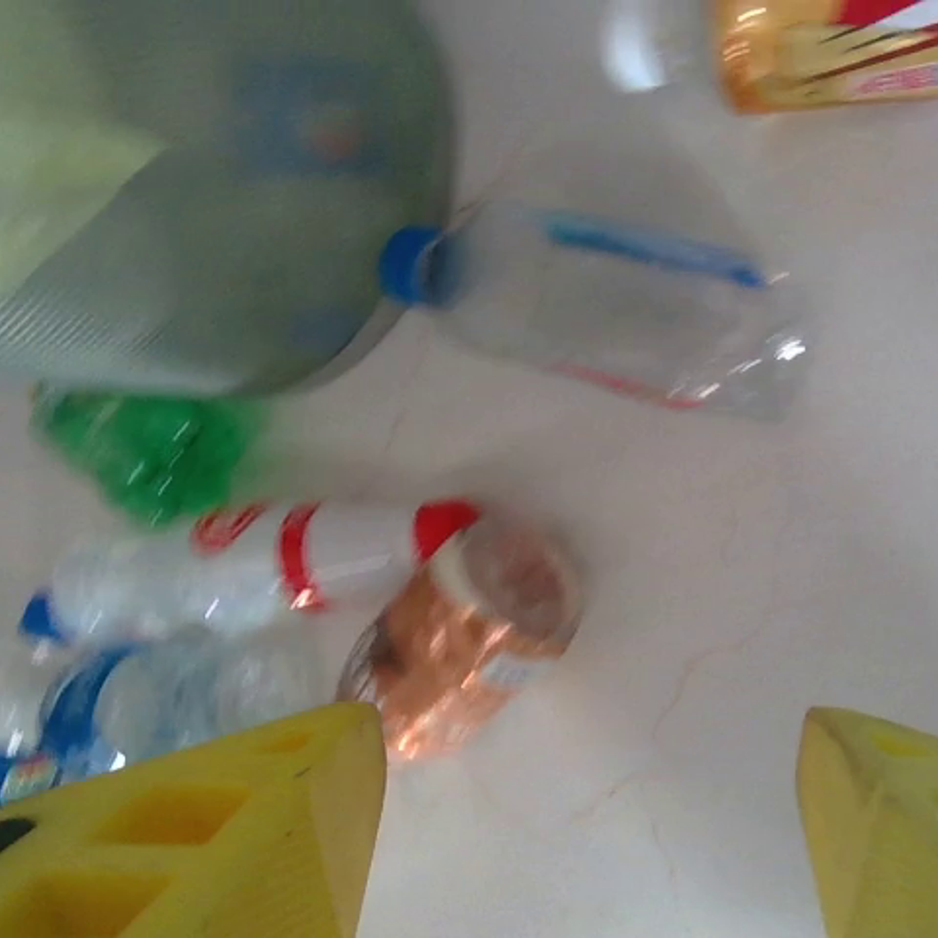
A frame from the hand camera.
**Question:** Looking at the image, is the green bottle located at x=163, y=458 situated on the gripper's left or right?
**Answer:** left

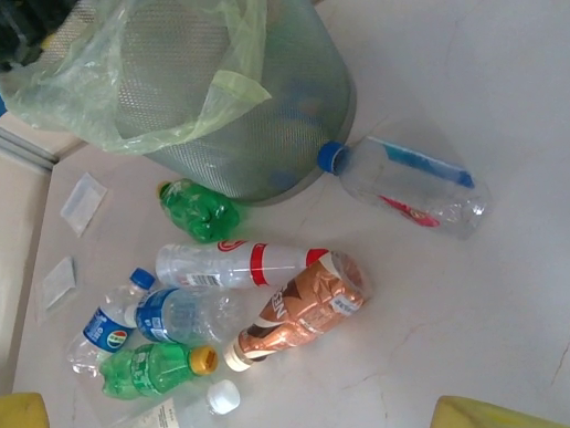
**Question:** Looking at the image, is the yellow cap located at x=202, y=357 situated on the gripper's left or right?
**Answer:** left

